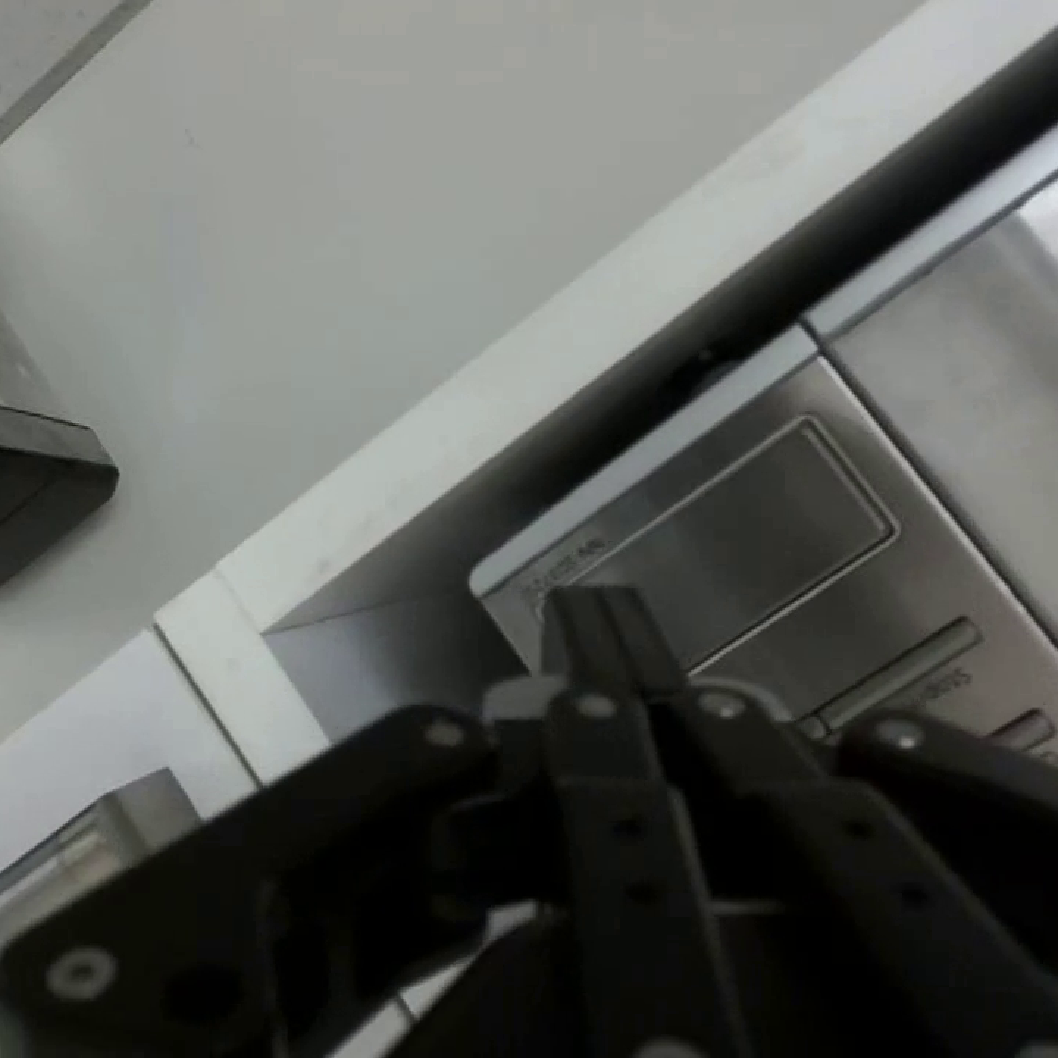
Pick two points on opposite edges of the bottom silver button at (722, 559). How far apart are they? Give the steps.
Actual span ≈ 3.0 cm
Edges: (684, 499), (761, 621)
Span in the image = √((761 − 684)² + (621 − 499)²) = 144 px
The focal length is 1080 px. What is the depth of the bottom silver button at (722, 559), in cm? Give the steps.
Depth = focal length × actual span / span in the image = 1080 × 3.0 / 144 = 22.5 cm
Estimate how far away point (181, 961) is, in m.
0.087
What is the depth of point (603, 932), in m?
0.082
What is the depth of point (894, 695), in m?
0.216
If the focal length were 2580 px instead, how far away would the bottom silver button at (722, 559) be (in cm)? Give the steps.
Depth = focal length × actual span / span in the image = 2580 × 3.0 / 144 = 53.8 cm
